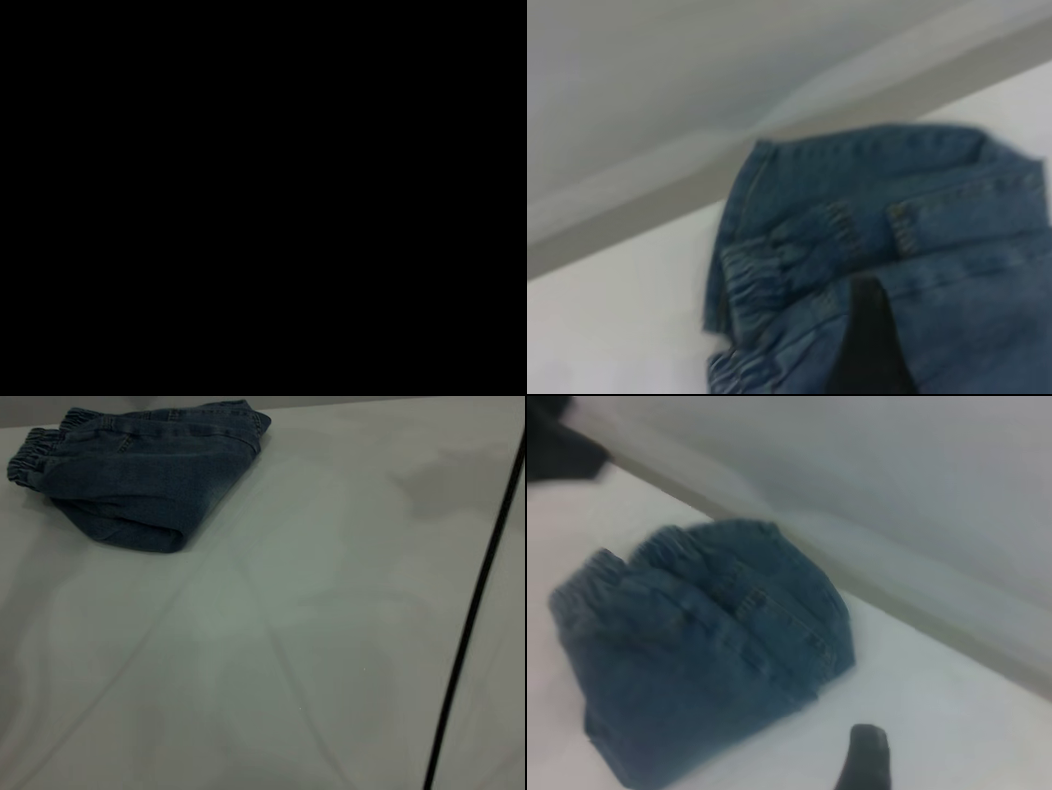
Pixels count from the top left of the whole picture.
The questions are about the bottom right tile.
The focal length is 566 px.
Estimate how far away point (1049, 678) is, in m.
0.618
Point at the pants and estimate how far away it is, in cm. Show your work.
Pixel: (704, 652)
Endpoints: (585, 696), (813, 565)
Size in the image = √((813 - 585)² + (696 - 565)²) = 263 px
Actual size ≈ 28.7 cm
Depth = focal length · actual size / size in the image = 566 · 28.7 / 263 = 61.8 cm
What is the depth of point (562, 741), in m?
0.607
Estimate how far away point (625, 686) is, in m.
0.599
